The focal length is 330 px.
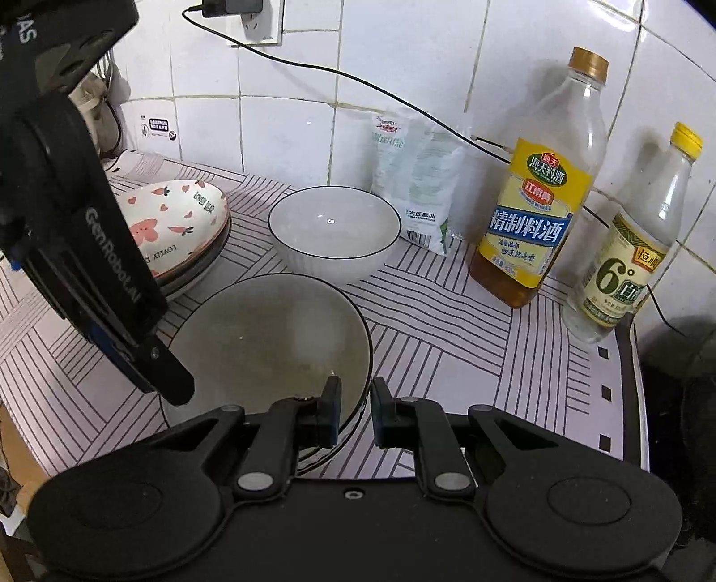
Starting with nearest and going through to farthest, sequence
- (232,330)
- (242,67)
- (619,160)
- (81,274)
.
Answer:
(81,274), (232,330), (619,160), (242,67)

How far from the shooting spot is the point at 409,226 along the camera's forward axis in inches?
13.41

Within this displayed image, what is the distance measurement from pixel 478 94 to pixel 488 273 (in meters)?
0.186

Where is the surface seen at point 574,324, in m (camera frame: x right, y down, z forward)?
(0.238, 0.015, 0.304)

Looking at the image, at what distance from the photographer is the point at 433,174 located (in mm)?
301

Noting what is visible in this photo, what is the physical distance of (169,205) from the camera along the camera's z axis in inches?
12.88

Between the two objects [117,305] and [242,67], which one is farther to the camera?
[242,67]

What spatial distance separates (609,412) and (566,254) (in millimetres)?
189

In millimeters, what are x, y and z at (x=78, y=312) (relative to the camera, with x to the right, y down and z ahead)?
(-123, 1, 112)

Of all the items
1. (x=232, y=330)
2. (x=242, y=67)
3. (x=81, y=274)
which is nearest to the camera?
(x=81, y=274)

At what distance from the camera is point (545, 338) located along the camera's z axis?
0.299 metres

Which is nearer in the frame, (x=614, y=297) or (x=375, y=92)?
(x=614, y=297)

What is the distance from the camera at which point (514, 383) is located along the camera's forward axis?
0.262 metres

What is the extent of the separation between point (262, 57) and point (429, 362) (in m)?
0.392

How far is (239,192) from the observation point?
39.6cm

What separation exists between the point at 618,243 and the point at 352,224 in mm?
262

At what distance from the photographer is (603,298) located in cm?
26.1

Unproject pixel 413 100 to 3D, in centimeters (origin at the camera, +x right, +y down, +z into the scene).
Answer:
(6.3, -21.9, 29.7)

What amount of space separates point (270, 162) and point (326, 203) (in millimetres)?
165

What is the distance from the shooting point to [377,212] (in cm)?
31.4

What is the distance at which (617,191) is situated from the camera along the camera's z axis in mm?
257

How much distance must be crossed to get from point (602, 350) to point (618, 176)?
193 millimetres

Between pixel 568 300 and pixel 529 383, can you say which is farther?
pixel 568 300
